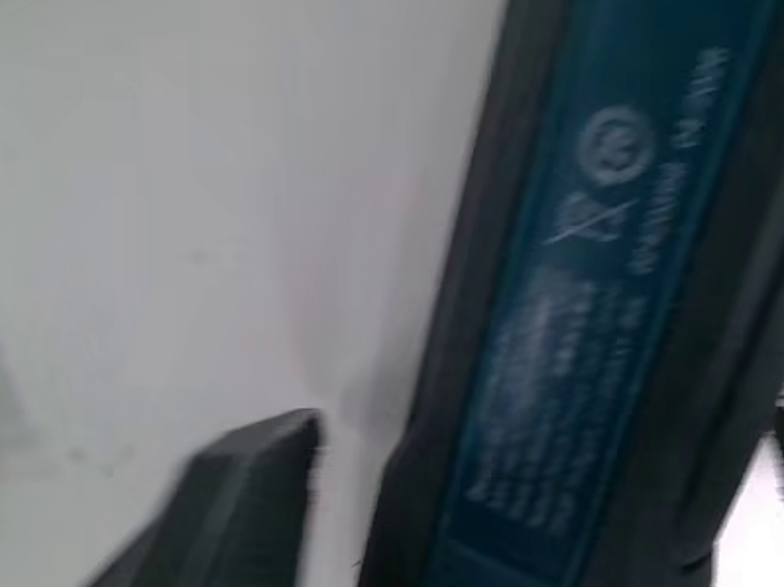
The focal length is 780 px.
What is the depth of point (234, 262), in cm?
10.4
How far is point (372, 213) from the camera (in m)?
0.098
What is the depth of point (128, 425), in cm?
11.7
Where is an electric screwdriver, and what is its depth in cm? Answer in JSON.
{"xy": [702, 69], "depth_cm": 6.3}
